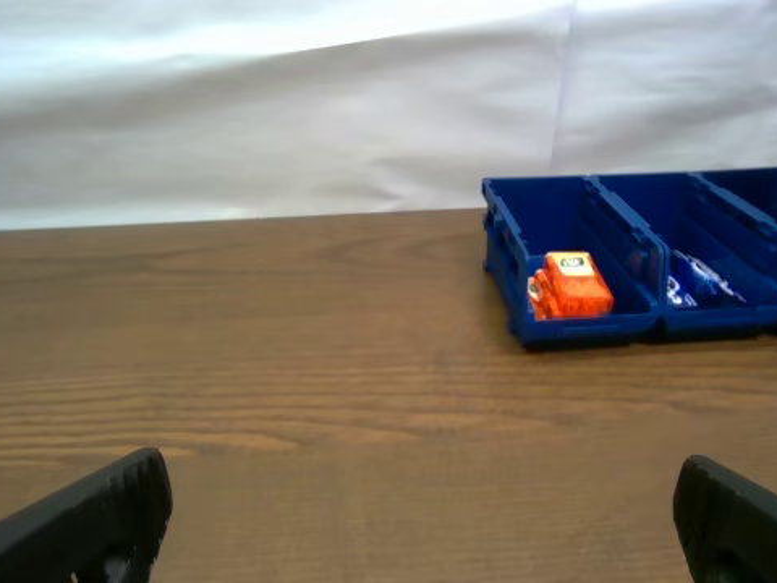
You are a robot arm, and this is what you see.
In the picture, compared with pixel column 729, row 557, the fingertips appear higher.
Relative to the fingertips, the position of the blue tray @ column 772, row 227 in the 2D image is higher.
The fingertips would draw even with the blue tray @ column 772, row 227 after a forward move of 305 mm.
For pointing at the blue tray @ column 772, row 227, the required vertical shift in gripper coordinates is down.
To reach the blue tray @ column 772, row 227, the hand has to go right.
